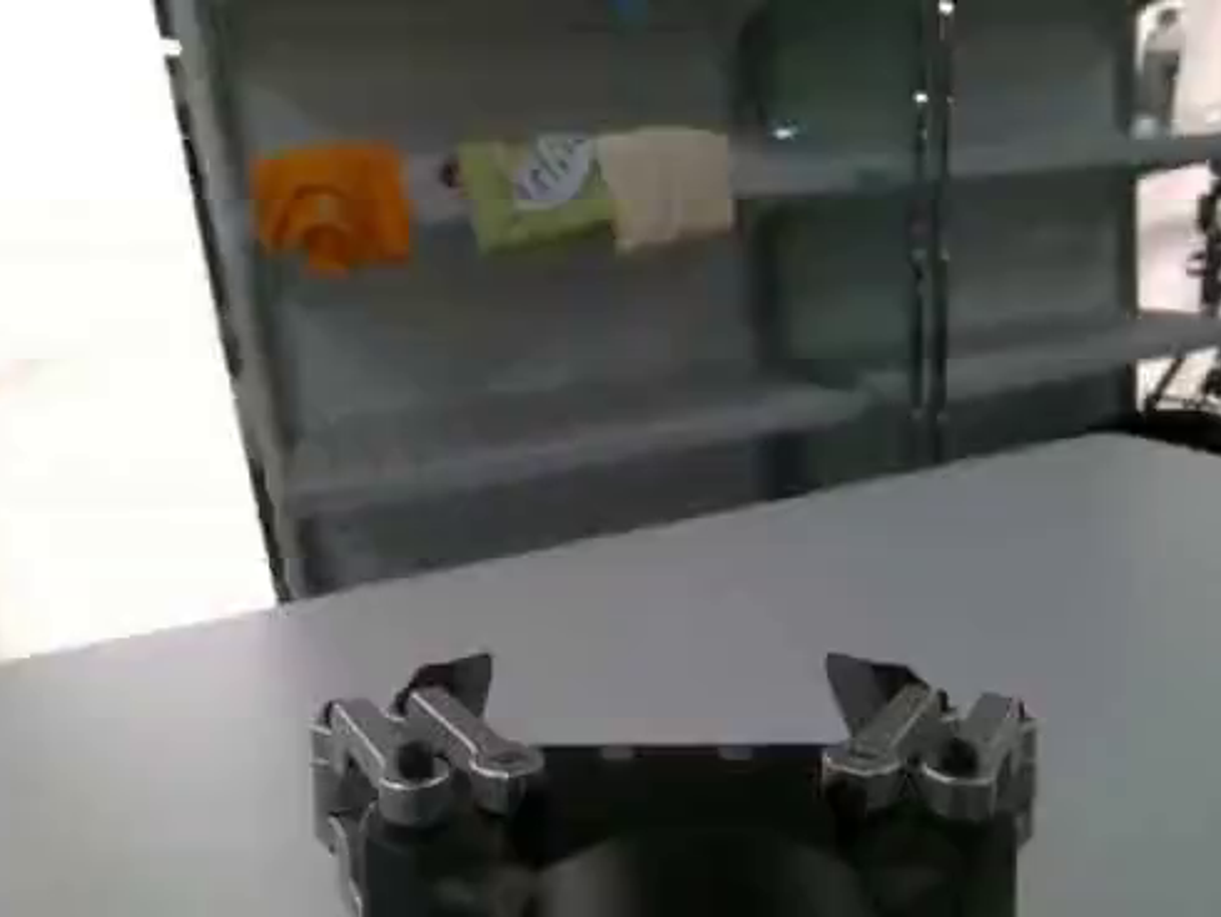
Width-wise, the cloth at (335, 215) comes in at 18.1 cm.
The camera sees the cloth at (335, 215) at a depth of 101.3 cm.
